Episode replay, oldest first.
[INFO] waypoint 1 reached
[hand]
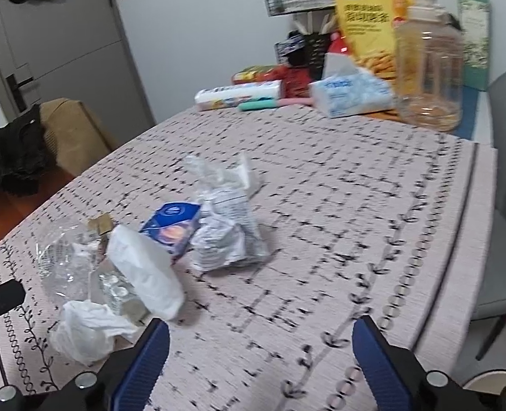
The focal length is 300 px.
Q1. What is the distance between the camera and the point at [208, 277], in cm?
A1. 27.1 cm.

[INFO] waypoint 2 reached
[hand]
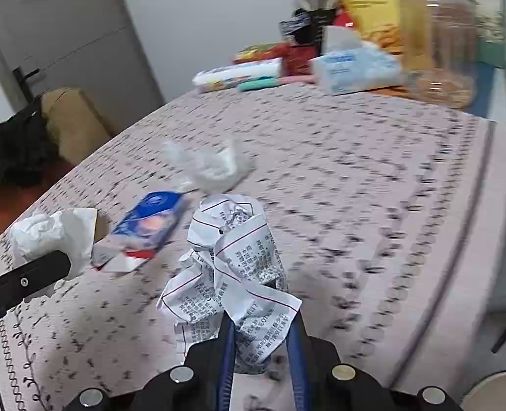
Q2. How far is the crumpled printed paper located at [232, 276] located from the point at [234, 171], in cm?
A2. 21.4 cm.

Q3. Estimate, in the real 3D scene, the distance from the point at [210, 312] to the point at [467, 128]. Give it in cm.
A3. 39.4 cm.

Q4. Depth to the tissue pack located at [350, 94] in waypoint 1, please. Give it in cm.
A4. 48.6 cm.

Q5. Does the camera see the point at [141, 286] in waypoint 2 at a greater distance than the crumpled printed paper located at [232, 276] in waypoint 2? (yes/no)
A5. Yes.

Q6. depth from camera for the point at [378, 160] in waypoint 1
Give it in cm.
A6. 37.8 cm.

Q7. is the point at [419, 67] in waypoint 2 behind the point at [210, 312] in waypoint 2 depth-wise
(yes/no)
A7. Yes.

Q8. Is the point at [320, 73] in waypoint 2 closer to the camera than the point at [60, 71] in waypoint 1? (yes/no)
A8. Yes.

